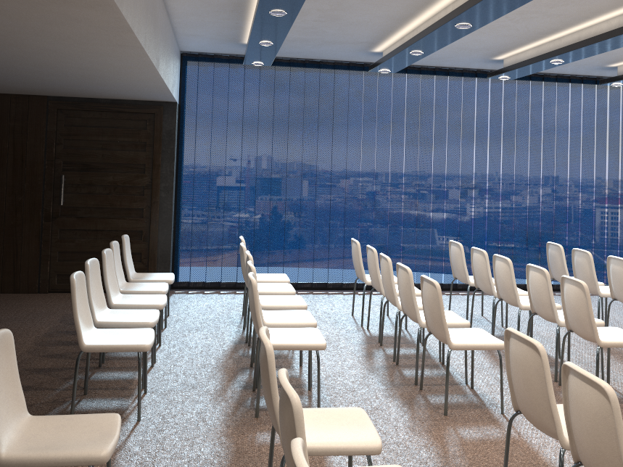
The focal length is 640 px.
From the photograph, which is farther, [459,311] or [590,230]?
[590,230]

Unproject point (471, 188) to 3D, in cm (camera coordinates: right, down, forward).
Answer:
(227, -64, 900)

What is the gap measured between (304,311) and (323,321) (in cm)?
176

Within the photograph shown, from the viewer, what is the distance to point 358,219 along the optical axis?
8.81m

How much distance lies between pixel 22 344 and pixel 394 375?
3307 millimetres

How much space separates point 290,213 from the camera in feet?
28.3

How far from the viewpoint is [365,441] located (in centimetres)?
289

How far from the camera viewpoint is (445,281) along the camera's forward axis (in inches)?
356

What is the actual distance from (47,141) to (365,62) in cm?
430

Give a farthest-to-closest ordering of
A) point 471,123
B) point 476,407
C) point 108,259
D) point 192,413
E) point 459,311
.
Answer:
point 471,123, point 459,311, point 108,259, point 476,407, point 192,413

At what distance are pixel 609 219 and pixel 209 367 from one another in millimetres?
6626

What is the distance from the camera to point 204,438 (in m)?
4.04

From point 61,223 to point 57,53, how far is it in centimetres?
375

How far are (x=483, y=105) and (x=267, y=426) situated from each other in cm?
618

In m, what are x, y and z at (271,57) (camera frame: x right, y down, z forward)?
(-0.46, -2.02, 7.13)

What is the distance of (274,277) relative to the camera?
7082 millimetres

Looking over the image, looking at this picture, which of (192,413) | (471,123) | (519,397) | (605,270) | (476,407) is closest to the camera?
(519,397)

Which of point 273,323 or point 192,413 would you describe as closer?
point 192,413

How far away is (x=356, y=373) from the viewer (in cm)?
538

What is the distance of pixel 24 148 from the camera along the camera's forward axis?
7.82 metres

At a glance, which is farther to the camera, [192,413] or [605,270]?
[605,270]

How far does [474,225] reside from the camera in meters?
9.01

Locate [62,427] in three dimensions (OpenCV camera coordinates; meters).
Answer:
(-1.11, 0.85, 2.97)
